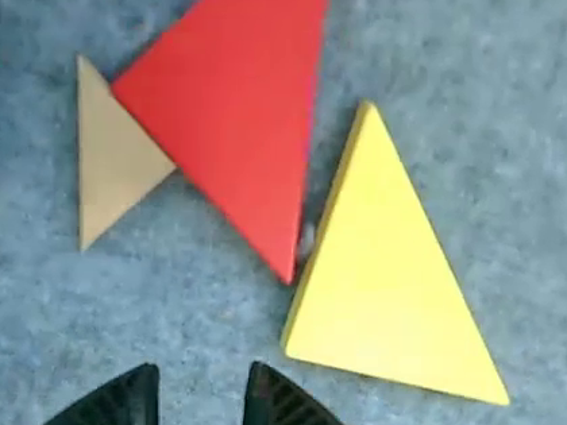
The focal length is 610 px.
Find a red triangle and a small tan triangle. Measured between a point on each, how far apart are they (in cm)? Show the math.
Red triangle: pixel (243, 96), depth ≈ 14.7 cm
Small tan triangle: pixel (110, 154), depth ≈ 15.2 cm
Gap across the image ≈ 3.5 cm
Depth gap = 15.2 - 14.7 = 0.5 cm
Distance = √(gap across the image² + depth gap²) = √(3.5² + 0.5²) = 3.5 cm
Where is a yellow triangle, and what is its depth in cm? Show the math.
Location: (388, 284)
Edge pixels: (284, 322), (441, 249)
Size in pixels = √((441 - 284)² + (322 - 249)²) = 173 px
True size ≈ 4.6 cm
Depth = focal length · true size / size in pixels = 610 · 4.6 / 173 = 16.2 cm
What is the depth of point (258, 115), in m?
0.148
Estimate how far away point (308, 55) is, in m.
0.144
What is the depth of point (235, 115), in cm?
14.8
